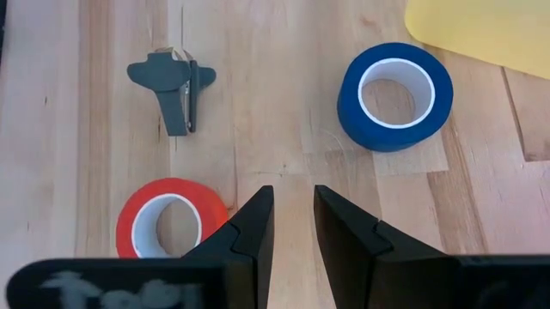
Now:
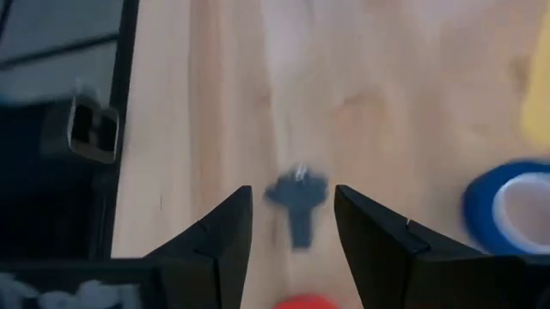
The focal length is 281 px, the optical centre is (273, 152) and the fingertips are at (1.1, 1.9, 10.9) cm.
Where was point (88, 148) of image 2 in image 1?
out of view
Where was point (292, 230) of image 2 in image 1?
[165, 115]
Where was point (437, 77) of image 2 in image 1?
out of view
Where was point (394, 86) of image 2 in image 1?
out of view
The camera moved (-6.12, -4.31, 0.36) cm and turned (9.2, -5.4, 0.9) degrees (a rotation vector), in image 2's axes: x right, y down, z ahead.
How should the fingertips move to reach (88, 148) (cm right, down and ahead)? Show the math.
Same point in image 1: out of view, so can't triangulate
Depth by eye ≈ 21.3 cm
Right of the camera ≈ -14.2 cm
Down from the camera ≈ -0.4 cm
From the fingertips = (right, down, depth) − fingertips = (-14.2, -0.4, 21.3) − (1.1, 1.9, 10.9) = (-15.3, -2.3, 10.4) cm
Between the fingers? no
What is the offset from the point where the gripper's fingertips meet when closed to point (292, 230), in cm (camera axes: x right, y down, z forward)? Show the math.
Same point in image 1: (165, 115)
Lens distortion: small
Without the rotation = (165, 115) rotated by (-9.2, 5.4, -0.9) degrees = (195, 162)
Parallax in x = 195 − 292 = -97 px
Pixels from centre = 195 − 273 = -78 px
Depth = (focal length × move right − pixels from centre × move ahead) ÷ parallax = (281 × (-6.12) − (-78) × 0.36) ÷ (-97) = (-1719.72 − (-28.08)) ÷ (-97) = -1691.64 ÷ (-97) = 17.4 cm
Right of the camera = (x − centre x) × depth ÷ focal length = (292 − 273) × 17.4 ÷ 281 = 1.2 cm
Down from the camera = (y − centre y) × depth ÷ focal length = (230 − 152) × 17.4 ÷ 281 = 4.8 cm
From the fingertips = (right, down, depth) − fingertips = (1.2, 4.8, 17.4) − (1.1, 1.9, 10.9) = (0.1, 2.9, 6.5) cm
Between the fingers? no
